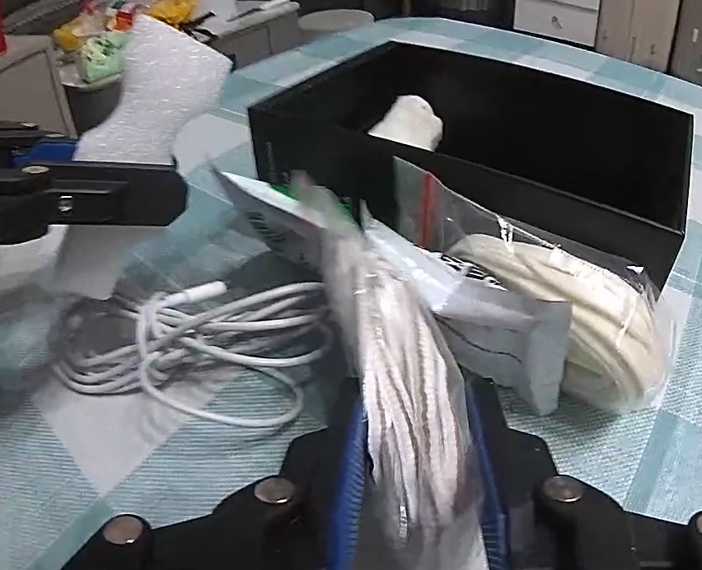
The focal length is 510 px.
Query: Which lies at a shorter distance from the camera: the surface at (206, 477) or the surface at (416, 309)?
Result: the surface at (416, 309)
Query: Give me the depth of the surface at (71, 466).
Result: about 16 centimeters
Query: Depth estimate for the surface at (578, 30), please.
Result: about 160 centimeters
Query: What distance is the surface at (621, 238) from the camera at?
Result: about 13 centimeters
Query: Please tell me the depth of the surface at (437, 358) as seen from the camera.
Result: about 12 centimeters
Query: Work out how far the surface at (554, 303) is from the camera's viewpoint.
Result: about 12 centimeters
